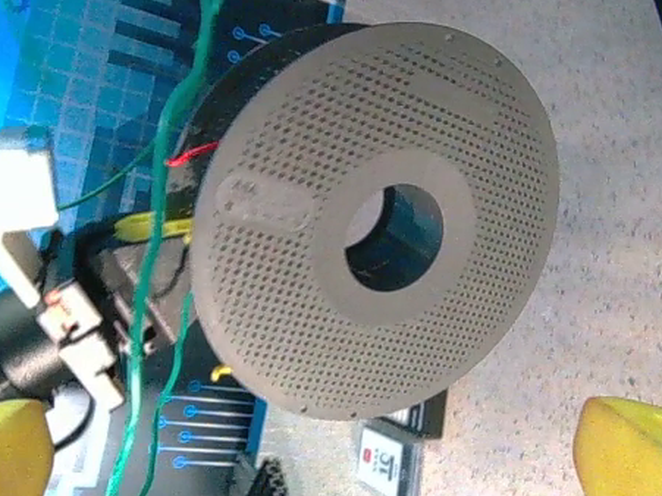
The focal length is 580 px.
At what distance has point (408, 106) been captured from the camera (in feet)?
0.832

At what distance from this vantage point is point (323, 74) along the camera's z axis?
0.234m

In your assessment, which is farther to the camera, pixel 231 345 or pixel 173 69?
pixel 173 69

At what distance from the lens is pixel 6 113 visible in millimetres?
705

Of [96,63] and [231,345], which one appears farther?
[96,63]

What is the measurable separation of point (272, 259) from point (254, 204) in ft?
0.089

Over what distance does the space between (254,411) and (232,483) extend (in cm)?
11.0

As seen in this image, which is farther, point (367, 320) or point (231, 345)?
point (367, 320)

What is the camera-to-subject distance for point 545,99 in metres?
0.435

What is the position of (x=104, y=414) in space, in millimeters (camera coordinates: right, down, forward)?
(-308, 227, 780)

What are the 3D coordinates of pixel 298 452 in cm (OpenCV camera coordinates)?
(-3.9, 24.1, 69.1)

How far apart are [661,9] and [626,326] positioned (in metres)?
0.176

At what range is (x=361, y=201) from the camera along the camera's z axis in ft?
0.860

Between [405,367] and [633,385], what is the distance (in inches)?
5.38

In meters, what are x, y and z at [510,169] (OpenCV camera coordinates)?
(0.089, -0.039, 0.288)

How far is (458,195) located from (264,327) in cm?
11.2

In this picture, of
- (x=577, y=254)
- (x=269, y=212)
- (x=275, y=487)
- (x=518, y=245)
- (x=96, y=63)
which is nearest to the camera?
(x=269, y=212)

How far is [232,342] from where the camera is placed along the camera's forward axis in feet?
0.846

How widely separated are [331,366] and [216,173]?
4.47 inches

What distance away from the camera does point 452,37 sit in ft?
0.824

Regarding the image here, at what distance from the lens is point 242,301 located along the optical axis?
0.253 meters

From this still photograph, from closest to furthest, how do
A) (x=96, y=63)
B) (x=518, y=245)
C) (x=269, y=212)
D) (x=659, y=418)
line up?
1. (x=659, y=418)
2. (x=269, y=212)
3. (x=518, y=245)
4. (x=96, y=63)

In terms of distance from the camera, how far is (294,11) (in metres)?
0.868
